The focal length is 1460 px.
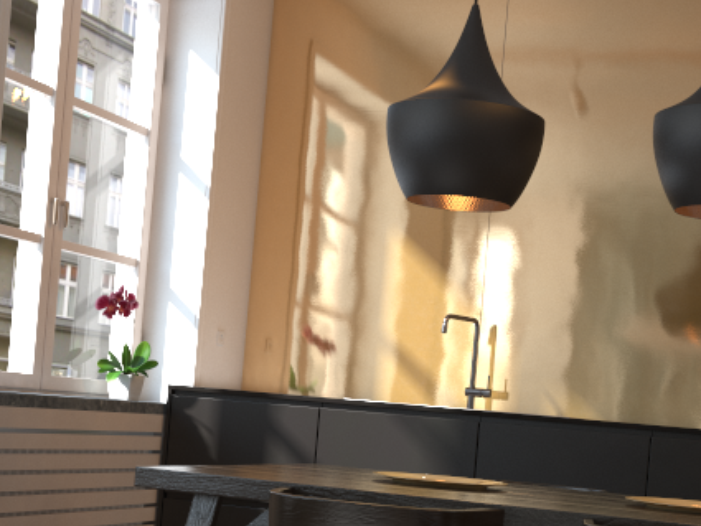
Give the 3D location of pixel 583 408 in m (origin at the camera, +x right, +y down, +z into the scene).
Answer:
(0.94, 0.58, 5.83)

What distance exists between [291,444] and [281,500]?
253 cm

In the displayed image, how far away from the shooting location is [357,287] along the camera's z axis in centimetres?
625

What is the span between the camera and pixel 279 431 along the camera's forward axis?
5539mm

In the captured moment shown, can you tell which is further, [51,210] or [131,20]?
[131,20]

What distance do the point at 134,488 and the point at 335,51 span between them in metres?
2.09

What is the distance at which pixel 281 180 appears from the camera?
6.44m

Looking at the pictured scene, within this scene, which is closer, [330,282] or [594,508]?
[594,508]

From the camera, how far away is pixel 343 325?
20.5 feet

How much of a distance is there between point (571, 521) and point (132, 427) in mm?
2801

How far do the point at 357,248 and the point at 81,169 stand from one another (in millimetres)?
47755

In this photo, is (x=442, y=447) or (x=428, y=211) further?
(x=428, y=211)

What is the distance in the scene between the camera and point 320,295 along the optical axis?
20.7 feet

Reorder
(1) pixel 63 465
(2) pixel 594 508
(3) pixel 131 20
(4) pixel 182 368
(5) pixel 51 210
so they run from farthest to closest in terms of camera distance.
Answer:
(3) pixel 131 20 → (4) pixel 182 368 → (5) pixel 51 210 → (1) pixel 63 465 → (2) pixel 594 508

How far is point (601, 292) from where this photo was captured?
587 centimetres

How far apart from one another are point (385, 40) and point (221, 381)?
5.28 feet

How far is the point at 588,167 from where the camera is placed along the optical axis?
5.95m

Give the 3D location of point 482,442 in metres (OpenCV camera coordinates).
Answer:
(0.48, 0.65, 5.25)

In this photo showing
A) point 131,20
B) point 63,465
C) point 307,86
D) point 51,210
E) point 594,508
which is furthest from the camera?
point 131,20

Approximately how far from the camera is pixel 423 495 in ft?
10.5

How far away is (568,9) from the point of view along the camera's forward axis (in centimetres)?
607

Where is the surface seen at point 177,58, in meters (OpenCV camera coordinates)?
(-0.70, -0.83, 6.15)

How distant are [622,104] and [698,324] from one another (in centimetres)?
94
